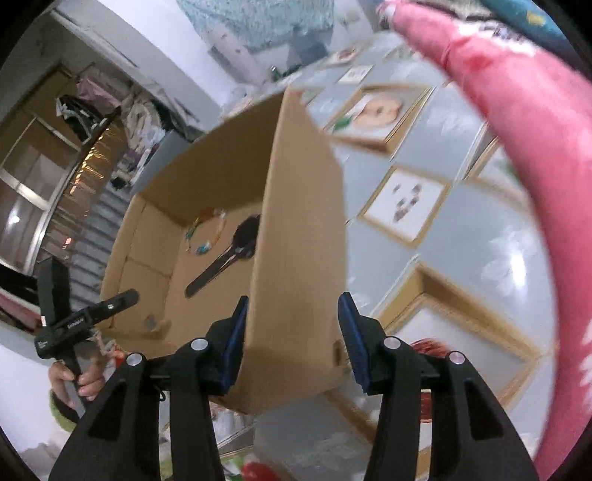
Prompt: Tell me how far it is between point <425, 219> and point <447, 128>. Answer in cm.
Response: 10.5 centimeters

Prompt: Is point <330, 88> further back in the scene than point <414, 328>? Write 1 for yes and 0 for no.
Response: 1

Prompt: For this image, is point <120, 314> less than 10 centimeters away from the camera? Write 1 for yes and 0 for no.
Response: 0

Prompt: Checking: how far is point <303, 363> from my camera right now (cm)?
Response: 10.7 centimeters

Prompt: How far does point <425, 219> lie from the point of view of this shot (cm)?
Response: 16.1 centimeters

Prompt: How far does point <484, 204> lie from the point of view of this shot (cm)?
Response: 12.9 centimeters

